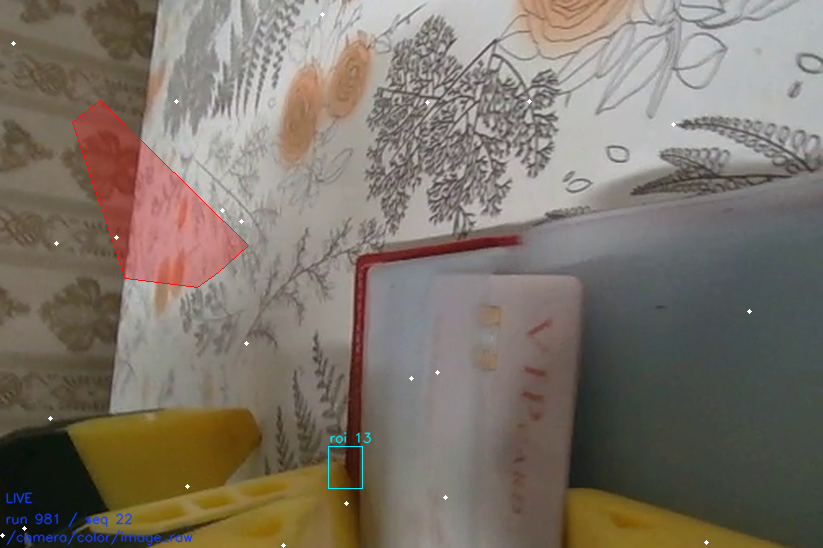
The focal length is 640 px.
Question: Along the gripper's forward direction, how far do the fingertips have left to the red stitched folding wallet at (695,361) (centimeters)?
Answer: 0.9

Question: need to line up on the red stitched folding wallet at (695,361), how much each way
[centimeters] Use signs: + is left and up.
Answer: (-3.6, 2.2)

